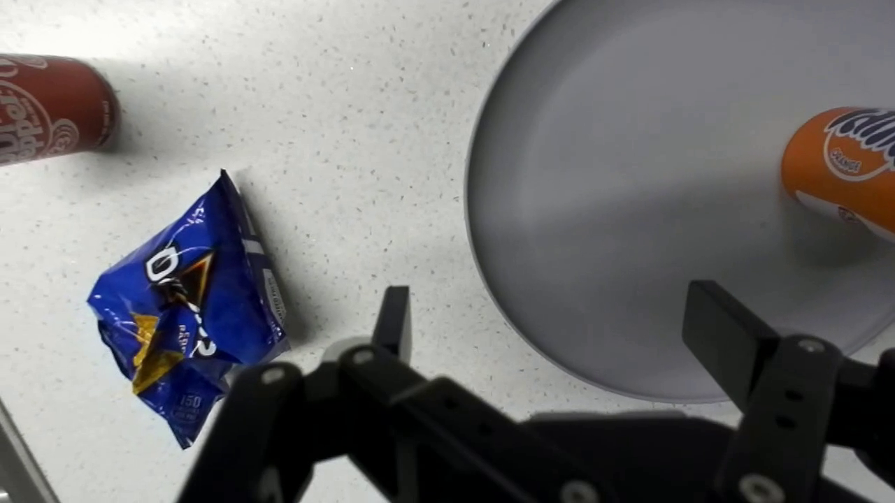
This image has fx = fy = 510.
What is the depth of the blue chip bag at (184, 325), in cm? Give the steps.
Physical size ≈ 12.2 cm
Edges: (126, 376), (266, 256)
Size in the image = √((266 - 126)² + (376 - 256)²) = 184 px
Distance from the camera = focal length × physical size / size in the image = 510 × 12.2 / 184 = 33.8 cm
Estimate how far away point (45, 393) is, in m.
0.40
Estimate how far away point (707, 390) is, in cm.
32.2
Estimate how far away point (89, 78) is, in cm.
30.0
